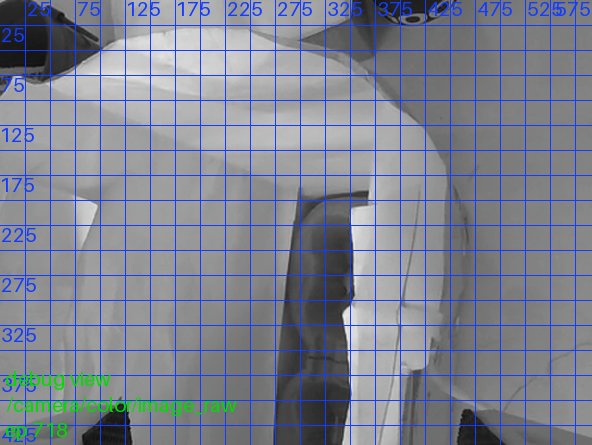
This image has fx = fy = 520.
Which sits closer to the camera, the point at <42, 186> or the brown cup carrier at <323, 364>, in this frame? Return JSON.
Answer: {"estimate": "point at <42, 186>"}
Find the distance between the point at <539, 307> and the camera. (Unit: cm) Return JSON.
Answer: {"estimate_cm": 33.4}
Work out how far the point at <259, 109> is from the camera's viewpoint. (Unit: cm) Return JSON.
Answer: {"estimate_cm": 19.3}
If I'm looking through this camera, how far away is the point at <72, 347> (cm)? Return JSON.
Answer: {"estimate_cm": 20.1}
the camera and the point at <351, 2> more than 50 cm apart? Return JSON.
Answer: {"estimate": false}
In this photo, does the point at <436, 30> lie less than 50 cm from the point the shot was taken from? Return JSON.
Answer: {"estimate": true}
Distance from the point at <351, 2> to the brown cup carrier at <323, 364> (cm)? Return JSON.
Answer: {"estimate_cm": 24.4}
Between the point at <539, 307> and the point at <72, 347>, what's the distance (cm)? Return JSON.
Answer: {"estimate_cm": 27.8}
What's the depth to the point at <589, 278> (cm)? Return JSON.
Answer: {"estimate_cm": 32.6}
